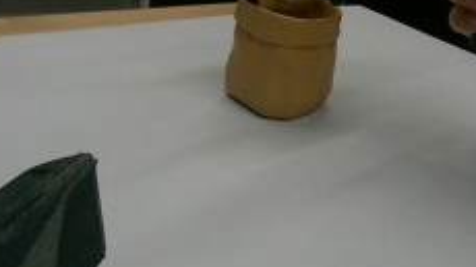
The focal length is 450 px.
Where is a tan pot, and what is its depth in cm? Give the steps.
Position in the image: (282, 54)
Opposite edges: (231, 48), (333, 64)
Size in pixels = √((333 - 231)² + (64 - 48)²) = 103 px
Actual size ≈ 7.6 cm
Depth = focal length · actual size / size in pixels = 450 · 7.6 / 103 = 33.2 cm
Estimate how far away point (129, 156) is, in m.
0.27
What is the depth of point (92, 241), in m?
0.08
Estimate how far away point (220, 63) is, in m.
0.41
